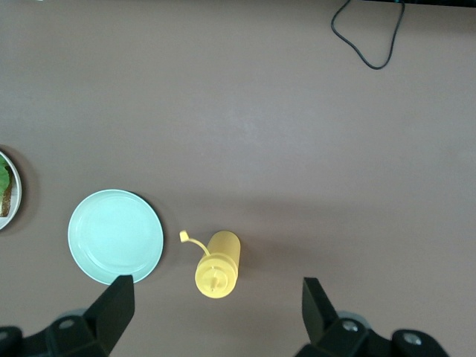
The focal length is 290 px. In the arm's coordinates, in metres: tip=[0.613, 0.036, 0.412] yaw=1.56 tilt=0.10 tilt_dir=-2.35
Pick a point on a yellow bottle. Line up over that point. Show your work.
Yellow bottle: pixel (217, 269)
Where the gripper would land: (247, 199)
Gap right in the image ≈ -0.038 m
Gap up in the image ≈ -0.081 m
Image right, in the arm's axes = (cos(yaw), sin(yaw)) = (cos(1.56), sin(1.56)) = (0.011, 1.000)
Image up, in the arm's axes = (-sin(yaw), cos(yaw)) = (-1.000, 0.011)
Move = gap right × image right + gap up × image up = -0.038 × (0.011, 1.000) + (-0.081) × (-1.000, 0.011) = (0.081, -0.039) m
Goal = tip + move = (0.613, 0.036) + (0.081, -0.039) = (0.694, -0.003) m
Distance to move = √(0.081² + (-0.039)²) = 0.090 m
Lined up to begin with (within 0.02 m)? 0.090 ≥ 0.02, so no
